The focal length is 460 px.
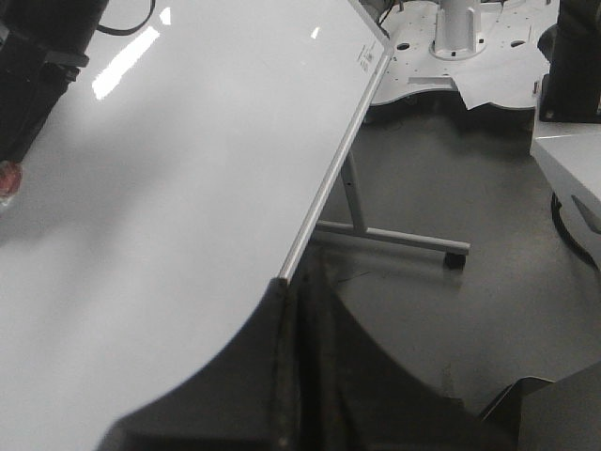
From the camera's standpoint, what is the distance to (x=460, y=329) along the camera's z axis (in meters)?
1.205

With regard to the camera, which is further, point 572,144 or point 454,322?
point 454,322

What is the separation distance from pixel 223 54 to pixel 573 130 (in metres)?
0.374

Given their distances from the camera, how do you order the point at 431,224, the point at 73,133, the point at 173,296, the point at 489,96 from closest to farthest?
the point at 73,133 → the point at 173,296 → the point at 431,224 → the point at 489,96

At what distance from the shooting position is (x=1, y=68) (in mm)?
291

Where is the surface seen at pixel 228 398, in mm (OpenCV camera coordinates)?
(-10, 27, 64)

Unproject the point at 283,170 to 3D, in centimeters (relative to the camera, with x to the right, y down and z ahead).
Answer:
(-2.1, -4.0, 53.7)

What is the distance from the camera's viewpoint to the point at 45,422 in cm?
35.3

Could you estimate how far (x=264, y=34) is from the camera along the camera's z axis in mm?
552

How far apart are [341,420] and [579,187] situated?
0.440m

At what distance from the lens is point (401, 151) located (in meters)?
1.709

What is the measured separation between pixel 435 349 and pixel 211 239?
0.905 meters

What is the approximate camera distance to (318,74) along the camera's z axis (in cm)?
60.0

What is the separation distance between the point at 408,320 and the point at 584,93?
90.4 centimetres

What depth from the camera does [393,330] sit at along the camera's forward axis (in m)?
1.245

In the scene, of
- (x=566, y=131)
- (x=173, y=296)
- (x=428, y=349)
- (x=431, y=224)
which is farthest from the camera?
(x=431, y=224)

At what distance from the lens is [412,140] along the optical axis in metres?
1.737

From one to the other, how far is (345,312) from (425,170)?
158.3 centimetres

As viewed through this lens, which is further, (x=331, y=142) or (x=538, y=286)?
(x=538, y=286)

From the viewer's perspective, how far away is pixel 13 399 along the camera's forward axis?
0.343m

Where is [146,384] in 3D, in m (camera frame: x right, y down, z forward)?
(-0.135, 0.158, 0.407)

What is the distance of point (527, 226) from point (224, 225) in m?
1.160
